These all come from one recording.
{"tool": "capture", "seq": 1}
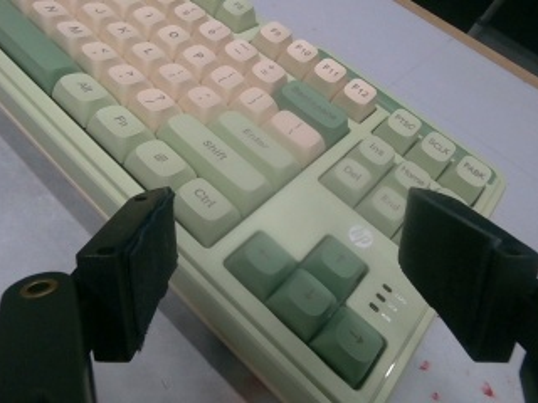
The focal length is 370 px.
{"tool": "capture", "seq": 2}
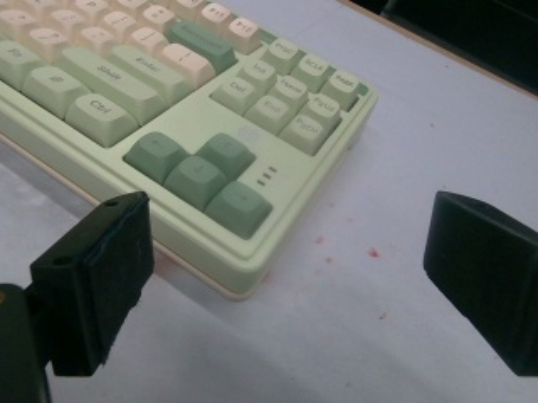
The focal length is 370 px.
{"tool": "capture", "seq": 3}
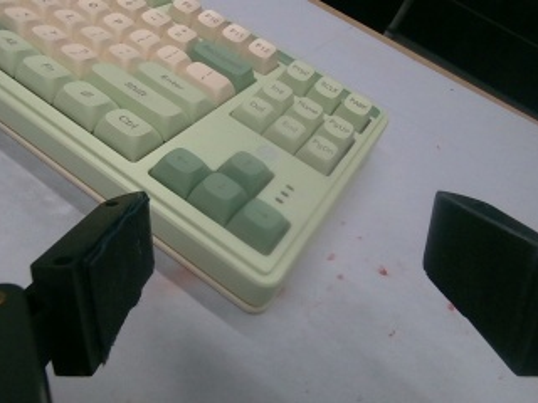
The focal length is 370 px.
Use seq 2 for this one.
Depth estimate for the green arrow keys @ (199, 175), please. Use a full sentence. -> The green arrow keys @ (199, 175) is at a depth of 0.134m.
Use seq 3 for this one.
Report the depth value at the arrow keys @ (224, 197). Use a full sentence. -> Seen from the camera, the arrow keys @ (224, 197) lies at a depth of 0.138m.
